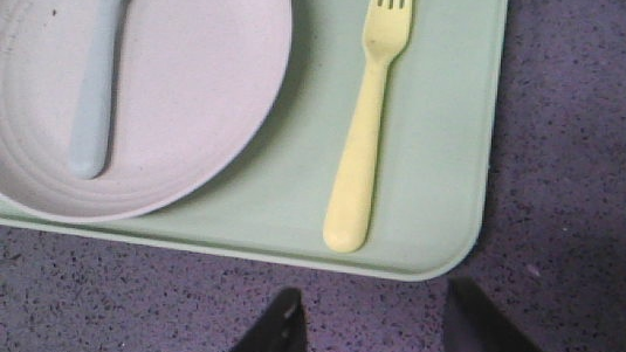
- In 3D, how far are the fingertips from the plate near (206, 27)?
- 10.2 in
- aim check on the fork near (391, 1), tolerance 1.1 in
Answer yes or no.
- no
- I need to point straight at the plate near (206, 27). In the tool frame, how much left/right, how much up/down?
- left by 3.9 in / up by 1.2 in
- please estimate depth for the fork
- 12.7 in
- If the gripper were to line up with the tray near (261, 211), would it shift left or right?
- left
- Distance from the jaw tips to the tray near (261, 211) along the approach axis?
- 7.0 in
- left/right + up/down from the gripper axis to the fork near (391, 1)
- right by 0.3 in / up by 1.8 in
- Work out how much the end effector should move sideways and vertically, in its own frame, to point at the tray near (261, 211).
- left by 2.4 in / down by 2.2 in
